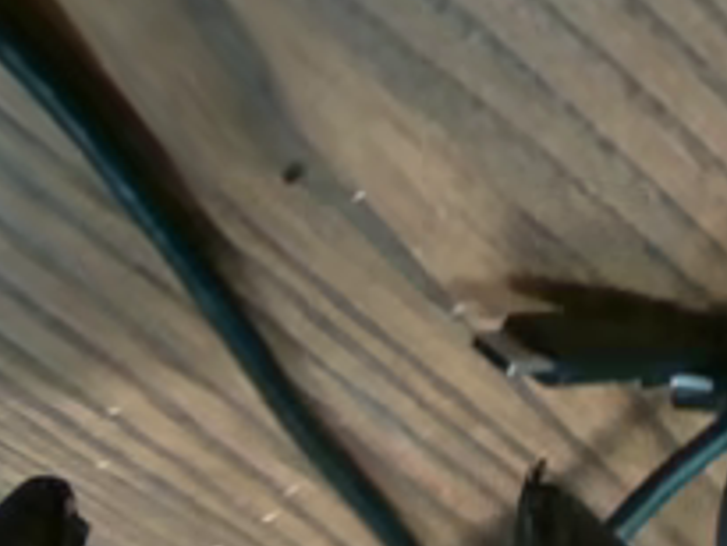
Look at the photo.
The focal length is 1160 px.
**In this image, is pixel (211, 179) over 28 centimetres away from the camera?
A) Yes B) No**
B)

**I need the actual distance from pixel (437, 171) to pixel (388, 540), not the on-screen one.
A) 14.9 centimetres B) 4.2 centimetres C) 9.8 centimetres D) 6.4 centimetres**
D)

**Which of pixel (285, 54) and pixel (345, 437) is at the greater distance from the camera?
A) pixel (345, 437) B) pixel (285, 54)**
A)

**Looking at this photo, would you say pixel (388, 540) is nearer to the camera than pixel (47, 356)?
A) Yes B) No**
B)

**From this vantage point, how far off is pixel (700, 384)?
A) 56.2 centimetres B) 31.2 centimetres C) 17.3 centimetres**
C)

